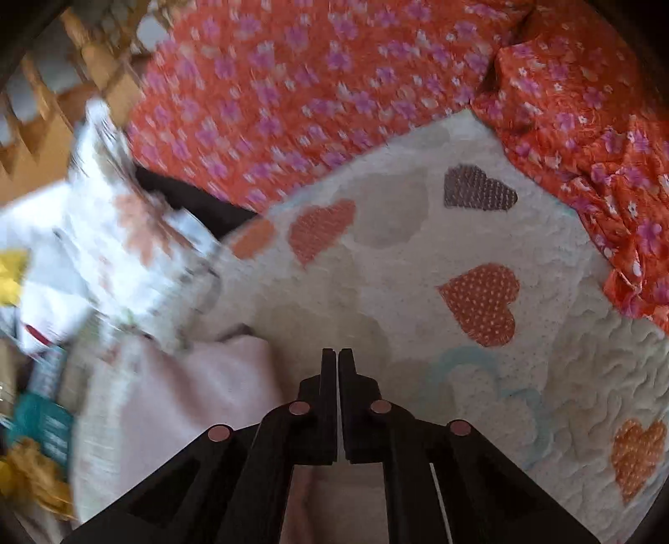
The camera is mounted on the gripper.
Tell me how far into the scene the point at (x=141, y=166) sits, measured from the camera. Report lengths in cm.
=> 31.9 centimetres
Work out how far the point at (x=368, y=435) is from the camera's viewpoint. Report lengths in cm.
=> 6.9 centimetres
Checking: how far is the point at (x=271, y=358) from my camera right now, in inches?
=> 7.3 inches
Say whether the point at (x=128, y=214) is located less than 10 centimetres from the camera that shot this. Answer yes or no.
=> No
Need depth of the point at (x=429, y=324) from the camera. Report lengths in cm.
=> 16.2 centimetres
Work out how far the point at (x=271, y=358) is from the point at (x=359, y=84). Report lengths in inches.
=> 13.6 inches
